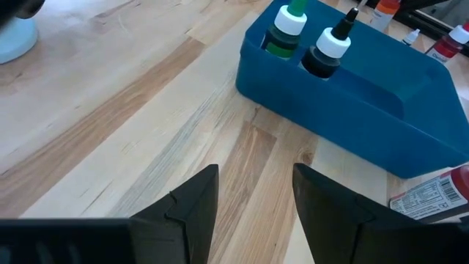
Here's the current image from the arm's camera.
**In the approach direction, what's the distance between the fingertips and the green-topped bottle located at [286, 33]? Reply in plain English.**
The fingertips would draw level with the green-topped bottle located at [286, 33] after a forward move of 5.5 inches.

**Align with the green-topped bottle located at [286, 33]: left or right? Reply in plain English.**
To grasp the green-topped bottle located at [286, 33], the jaws have to slide right.

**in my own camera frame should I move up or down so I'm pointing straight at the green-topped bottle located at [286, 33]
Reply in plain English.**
In the camera picture, the vertical way to aim at the green-topped bottle located at [286, 33] is up.

